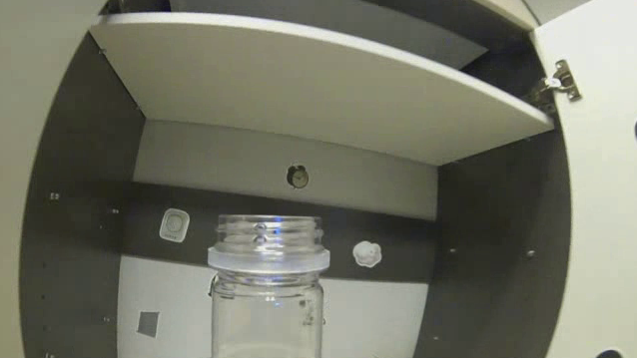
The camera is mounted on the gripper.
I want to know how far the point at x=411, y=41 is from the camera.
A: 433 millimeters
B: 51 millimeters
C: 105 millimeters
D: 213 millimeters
A
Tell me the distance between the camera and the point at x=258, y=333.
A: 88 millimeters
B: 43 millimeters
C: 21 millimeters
A
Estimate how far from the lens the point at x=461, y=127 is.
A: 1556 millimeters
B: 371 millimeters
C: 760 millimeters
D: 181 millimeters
B
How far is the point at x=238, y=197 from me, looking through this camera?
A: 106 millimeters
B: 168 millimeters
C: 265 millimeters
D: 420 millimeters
D
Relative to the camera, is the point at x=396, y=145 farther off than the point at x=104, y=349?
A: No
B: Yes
B
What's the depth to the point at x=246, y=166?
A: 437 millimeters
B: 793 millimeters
A
